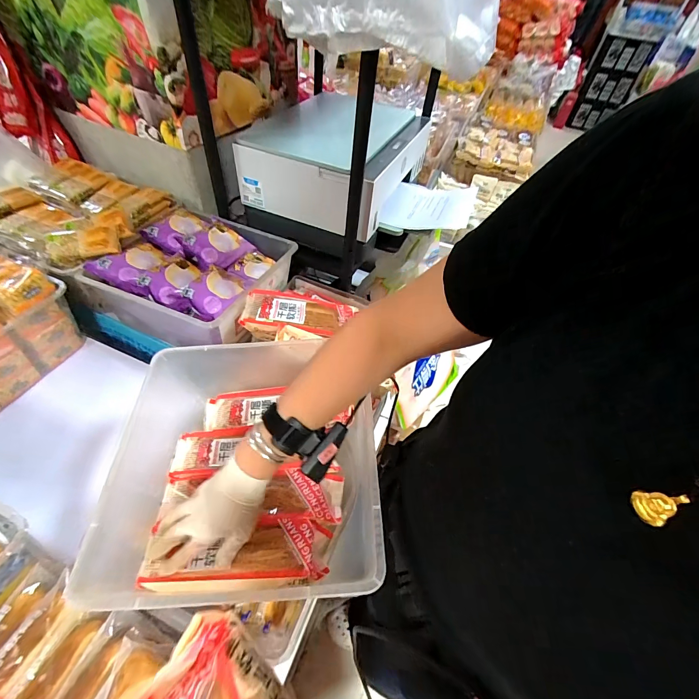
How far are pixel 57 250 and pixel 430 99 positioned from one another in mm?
998

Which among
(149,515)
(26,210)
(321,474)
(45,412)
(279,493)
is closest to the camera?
(321,474)

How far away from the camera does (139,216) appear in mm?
697

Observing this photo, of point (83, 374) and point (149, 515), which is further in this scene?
point (83, 374)

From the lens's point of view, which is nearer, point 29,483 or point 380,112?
point 29,483

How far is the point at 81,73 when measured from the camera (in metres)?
0.657

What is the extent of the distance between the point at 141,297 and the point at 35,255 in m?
0.219

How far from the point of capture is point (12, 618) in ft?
1.194

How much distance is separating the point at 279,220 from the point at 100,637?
720mm

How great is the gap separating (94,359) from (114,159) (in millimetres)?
477

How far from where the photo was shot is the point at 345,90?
55.80 inches

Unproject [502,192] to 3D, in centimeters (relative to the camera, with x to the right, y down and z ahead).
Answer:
(53.5, -54.8, 120.7)

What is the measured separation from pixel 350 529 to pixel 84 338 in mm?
628

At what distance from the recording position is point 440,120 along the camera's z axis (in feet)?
3.662

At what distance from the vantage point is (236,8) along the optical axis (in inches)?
24.68

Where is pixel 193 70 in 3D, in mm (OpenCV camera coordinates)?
(-258, -462, 573)

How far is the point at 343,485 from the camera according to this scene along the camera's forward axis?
19.18 inches

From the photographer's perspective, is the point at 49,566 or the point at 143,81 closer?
the point at 49,566

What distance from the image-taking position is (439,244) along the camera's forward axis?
1.110 meters

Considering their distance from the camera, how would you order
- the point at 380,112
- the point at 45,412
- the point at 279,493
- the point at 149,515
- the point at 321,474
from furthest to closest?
the point at 380,112, the point at 45,412, the point at 149,515, the point at 279,493, the point at 321,474

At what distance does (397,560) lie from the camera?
1.122 ft

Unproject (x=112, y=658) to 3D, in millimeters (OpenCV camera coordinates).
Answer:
(-250, 325, 364)

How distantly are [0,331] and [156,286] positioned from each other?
232 mm
